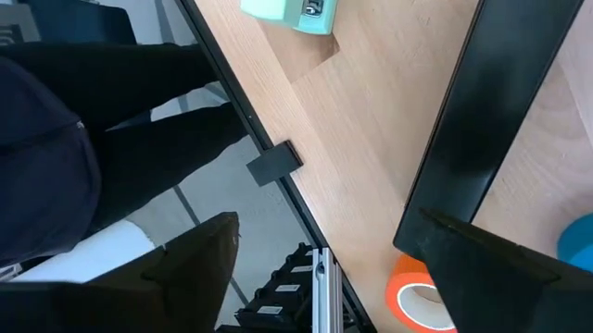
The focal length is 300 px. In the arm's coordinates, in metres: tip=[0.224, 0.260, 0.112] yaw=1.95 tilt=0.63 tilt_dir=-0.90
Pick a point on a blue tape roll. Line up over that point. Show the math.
Blue tape roll: at (575, 241)
Spot straight below the gripper: (415, 127)
Error right in the image ≈ 0.091 m
Error up in the image ≈ -0.039 m
Image right, in the arm's axes = (cos(yaw), sin(yaw)) = (cos(1.95), sin(1.95)) = (-0.370, 0.929)
Image up, in the arm's axes = (-sin(yaw), cos(yaw)) = (-0.929, -0.370)
Move = error right × image right + error up × image up = 0.091 × (-0.370, 0.929) + (-0.039) × (-0.929, -0.370) = (0.003, 0.099) m
Target = tip + move = (0.224, 0.260) + (0.003, 0.099) = (0.227, 0.359) m
Distance to move = √(0.003² + 0.099²) = 0.099 m
Lined up before the move (within 0.02 m)? 0.099 ≥ 0.02, so no
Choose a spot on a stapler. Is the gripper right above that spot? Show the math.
Stapler: at (313, 14)
Spot straight below the gripper: (415, 127)
Error right in the image ≈ -0.066 m
Error up in the image ≈ 0.061 m
Image right, in the arm's axes = (cos(yaw), sin(yaw)) = (cos(1.95), sin(1.95)) = (-0.370, 0.929)
Image up, in the arm's axes = (-sin(yaw), cos(yaw)) = (-0.929, -0.370)
Move = error right × image right + error up × image up = -0.066 × (-0.370, 0.929) + 0.061 × (-0.929, -0.370) = (-0.032, -0.084) m
Target = tip + move = (0.224, 0.260) + (-0.032, -0.084) = (0.192, 0.176) m
Distance to move = √((-0.032)² + (-0.084)²) = 0.090 m
Lined up (within 0.02 m)? 0.090 ≥ 0.02, so no
